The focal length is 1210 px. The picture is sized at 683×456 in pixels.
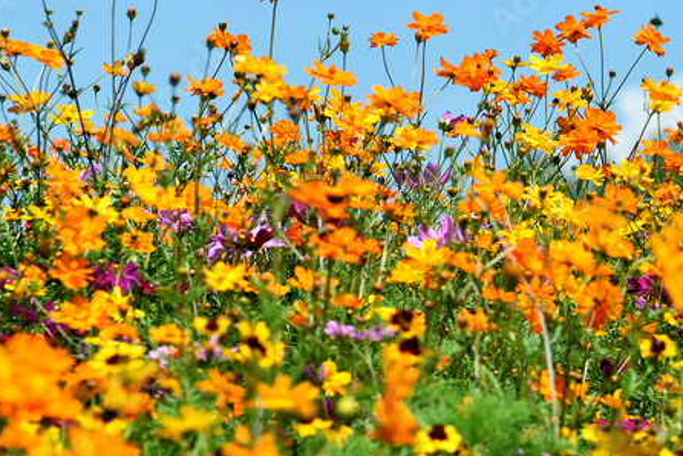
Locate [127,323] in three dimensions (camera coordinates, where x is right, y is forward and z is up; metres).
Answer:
(-0.60, 3.54, -0.27)

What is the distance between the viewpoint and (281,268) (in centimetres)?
400

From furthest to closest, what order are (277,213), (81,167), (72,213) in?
(81,167), (72,213), (277,213)

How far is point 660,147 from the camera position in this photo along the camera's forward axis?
4.07m

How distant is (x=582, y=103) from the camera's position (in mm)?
4501

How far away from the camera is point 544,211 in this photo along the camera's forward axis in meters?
4.22

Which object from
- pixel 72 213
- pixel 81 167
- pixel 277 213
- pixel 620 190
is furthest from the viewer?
pixel 81 167

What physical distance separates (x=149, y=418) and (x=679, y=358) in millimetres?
1643

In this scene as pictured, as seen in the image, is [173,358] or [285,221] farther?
[285,221]

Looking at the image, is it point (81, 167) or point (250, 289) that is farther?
point (81, 167)

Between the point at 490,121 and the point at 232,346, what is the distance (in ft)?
5.61

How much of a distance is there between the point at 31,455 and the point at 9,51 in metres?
2.70

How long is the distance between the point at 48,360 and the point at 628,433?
62.7 inches

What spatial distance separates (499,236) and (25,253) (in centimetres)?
170

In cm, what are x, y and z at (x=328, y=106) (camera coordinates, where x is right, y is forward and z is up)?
(-5, 455, 45)

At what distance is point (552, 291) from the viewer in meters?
3.55

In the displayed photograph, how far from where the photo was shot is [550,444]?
295 cm

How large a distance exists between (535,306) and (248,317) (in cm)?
82

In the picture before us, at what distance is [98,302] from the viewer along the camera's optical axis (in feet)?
10.7

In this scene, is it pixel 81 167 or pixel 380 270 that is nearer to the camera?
pixel 380 270

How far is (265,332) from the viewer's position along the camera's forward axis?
3.08 meters

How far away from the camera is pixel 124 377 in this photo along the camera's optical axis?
93.4 inches

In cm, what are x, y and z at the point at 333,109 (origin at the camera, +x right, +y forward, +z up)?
(-3, 455, 44)
